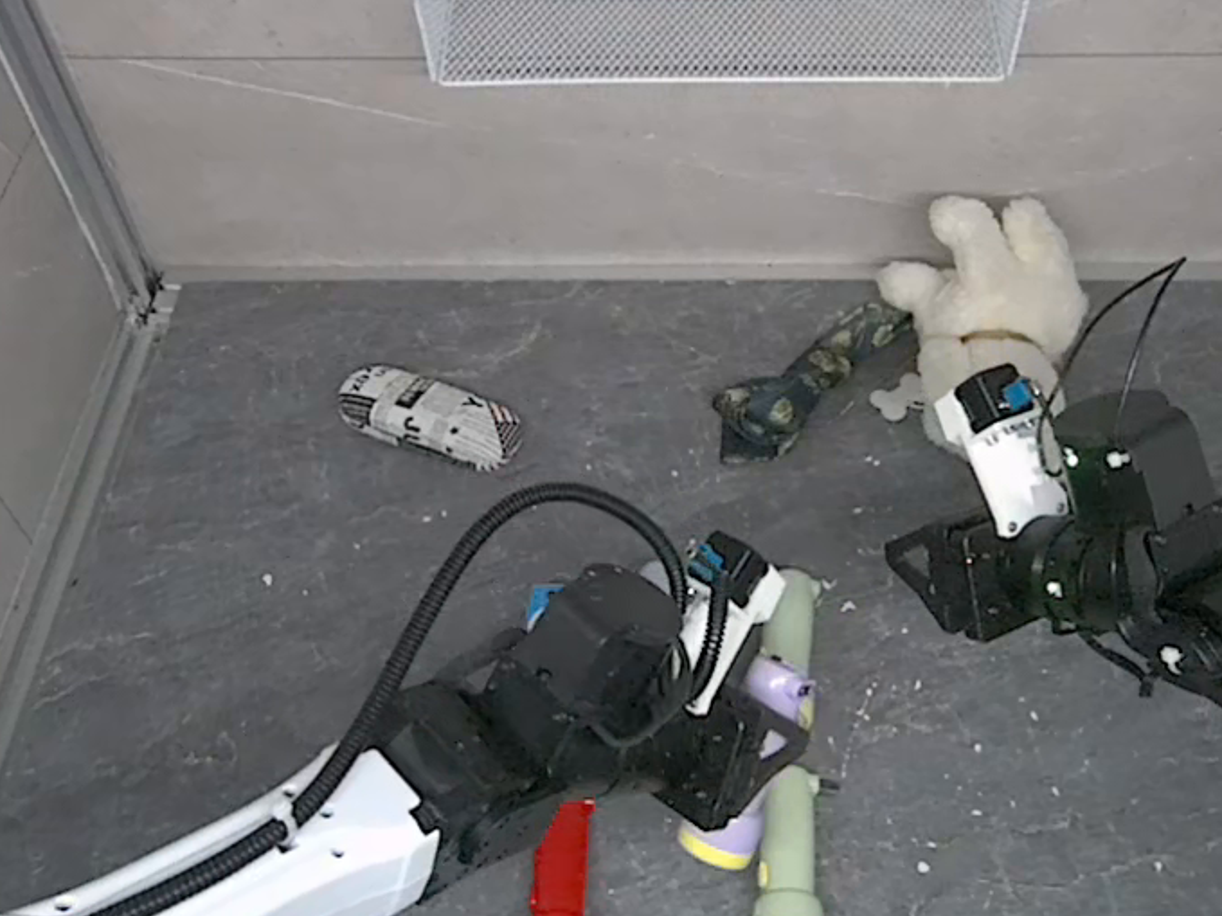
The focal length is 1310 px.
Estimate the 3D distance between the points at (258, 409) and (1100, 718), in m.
0.735
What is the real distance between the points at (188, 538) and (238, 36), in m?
0.410
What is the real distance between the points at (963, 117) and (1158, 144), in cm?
18.1
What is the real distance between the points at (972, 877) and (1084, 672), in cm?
18.6
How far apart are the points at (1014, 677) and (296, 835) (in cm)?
60.4
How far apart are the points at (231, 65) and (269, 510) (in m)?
0.371
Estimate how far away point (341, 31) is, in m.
1.061
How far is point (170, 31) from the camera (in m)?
1.074
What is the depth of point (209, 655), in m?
0.983
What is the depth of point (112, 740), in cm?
95.4
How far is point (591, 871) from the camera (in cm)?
87.6
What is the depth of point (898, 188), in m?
1.189
